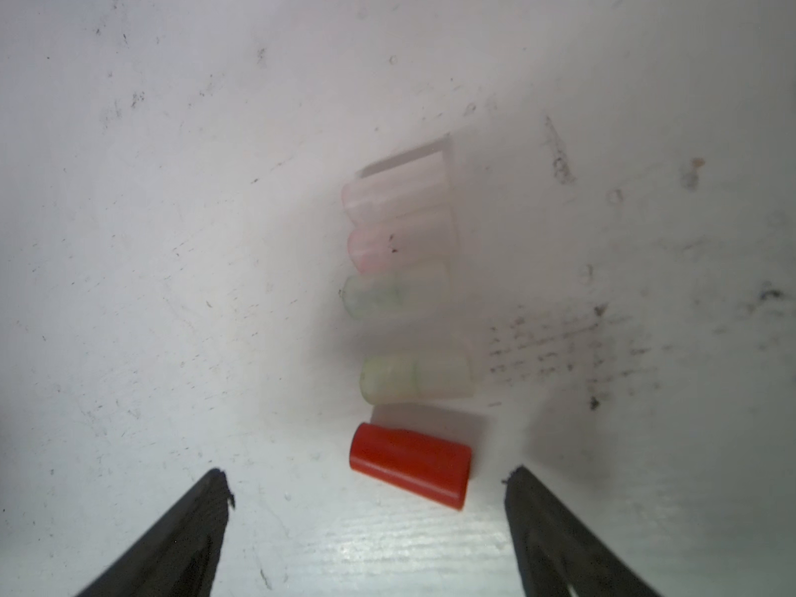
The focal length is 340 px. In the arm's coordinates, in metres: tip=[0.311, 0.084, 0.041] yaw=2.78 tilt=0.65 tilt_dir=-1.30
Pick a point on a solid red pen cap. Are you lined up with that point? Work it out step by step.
Solid red pen cap: pixel (421, 463)
Going straight down, the gripper lands at: (389, 456)
Error right in the picture ≈ 0.011 m
Error up in the picture ≈ 0.000 m
Picture right, in the arm's axes = (cos(yaw), sin(yaw)) = (cos(2.78), sin(2.78)) = (-0.935, 0.354)
Picture up, in the arm's axes = (-sin(yaw), cos(yaw)) = (-0.354, -0.935)
Move = error right × picture right + error up × picture up = 0.011 × (-0.935, 0.354) + 0.000 × (-0.354, -0.935) = (-0.010, 0.004) m
Goal = tip + move = (0.311, 0.084) + (-0.010, 0.004) = (0.301, 0.088) m
Distance to move = √((-0.010)² + 0.004²) = 0.011 m
Lined up (within 0.02 m)? 0.011 < 0.02, so yes
